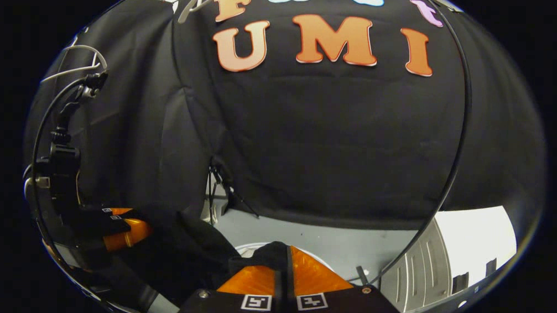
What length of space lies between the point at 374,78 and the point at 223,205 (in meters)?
1.247

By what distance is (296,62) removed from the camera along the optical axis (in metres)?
0.768

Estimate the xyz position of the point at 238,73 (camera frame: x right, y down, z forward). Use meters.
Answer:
(-0.219, -0.522, 0.867)

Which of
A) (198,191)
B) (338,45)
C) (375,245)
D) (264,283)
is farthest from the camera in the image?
(198,191)

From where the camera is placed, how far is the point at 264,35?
0.734 metres

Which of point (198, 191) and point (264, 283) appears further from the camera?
point (198, 191)

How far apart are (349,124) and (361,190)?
42.5 cm

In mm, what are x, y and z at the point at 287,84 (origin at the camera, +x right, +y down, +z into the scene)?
(44, -415, 828)

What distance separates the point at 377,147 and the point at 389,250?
68.3 centimetres

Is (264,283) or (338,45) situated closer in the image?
(264,283)

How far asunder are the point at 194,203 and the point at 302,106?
0.936 m

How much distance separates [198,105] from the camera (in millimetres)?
996

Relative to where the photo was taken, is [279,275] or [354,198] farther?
[354,198]

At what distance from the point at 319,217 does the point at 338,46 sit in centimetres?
110.4

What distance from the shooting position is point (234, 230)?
1.002m

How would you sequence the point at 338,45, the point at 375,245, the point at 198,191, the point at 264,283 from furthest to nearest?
the point at 198,191
the point at 375,245
the point at 338,45
the point at 264,283

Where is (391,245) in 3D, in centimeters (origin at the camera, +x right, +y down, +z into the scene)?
(67.9, 58.9, 76.7)

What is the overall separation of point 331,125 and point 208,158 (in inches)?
30.99

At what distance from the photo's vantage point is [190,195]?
101.9 cm

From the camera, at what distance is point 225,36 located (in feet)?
2.559

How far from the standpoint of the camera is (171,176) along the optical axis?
3.064 ft

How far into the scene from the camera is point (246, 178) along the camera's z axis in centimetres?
109.2

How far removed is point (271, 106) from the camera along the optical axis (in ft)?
2.932
